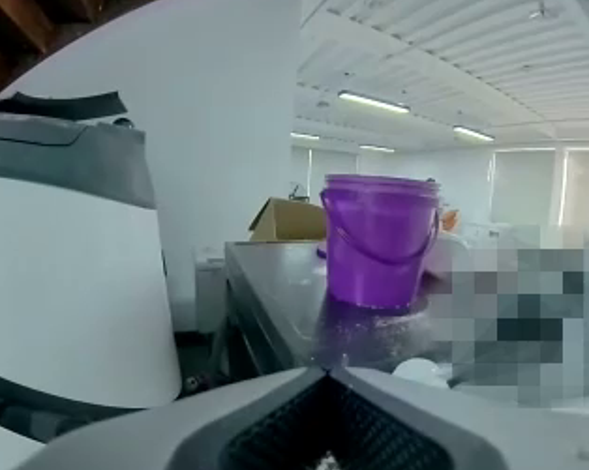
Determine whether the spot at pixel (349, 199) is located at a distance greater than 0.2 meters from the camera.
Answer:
yes
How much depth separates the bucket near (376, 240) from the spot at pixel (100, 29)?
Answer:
0.74 meters
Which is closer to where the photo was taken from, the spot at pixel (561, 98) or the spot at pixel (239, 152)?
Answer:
the spot at pixel (239, 152)
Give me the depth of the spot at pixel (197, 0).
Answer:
1.21 meters
